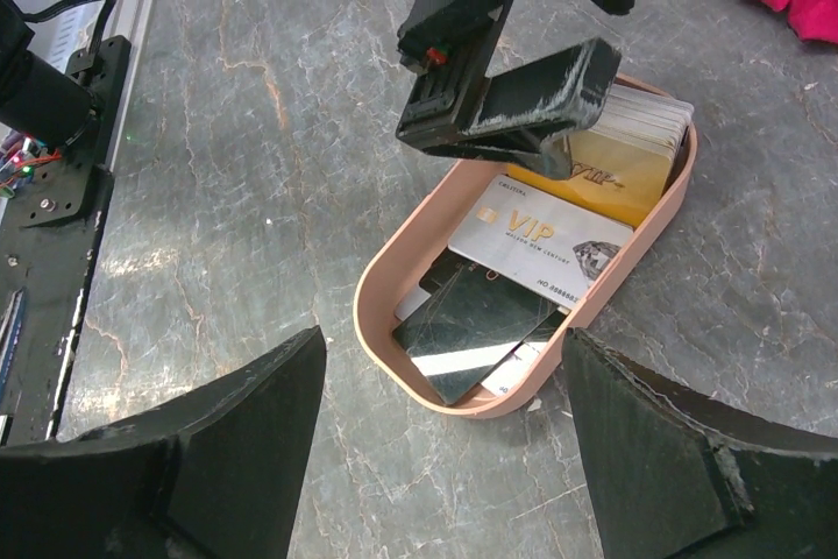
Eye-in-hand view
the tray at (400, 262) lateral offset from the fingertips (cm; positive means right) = -2.4
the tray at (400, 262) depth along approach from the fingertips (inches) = 3.9
